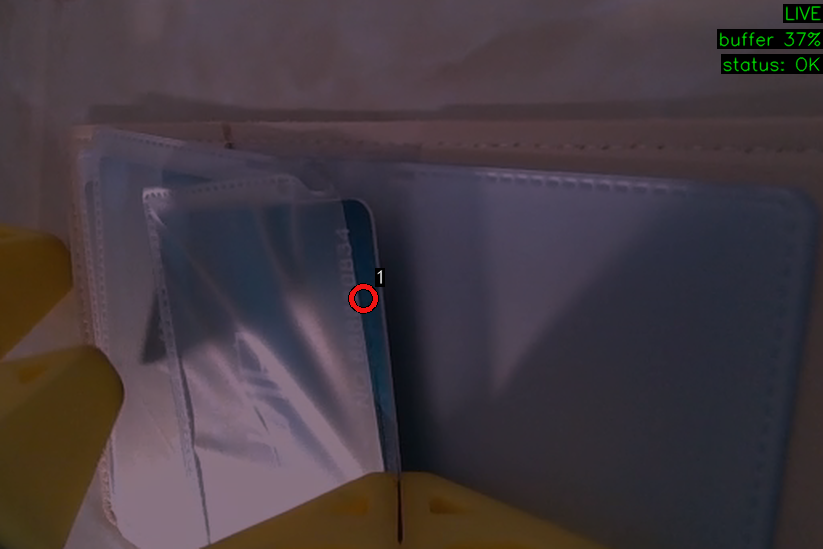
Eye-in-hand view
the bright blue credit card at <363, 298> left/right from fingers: left: 0.005m
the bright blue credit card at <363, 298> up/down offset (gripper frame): up: 0.027m
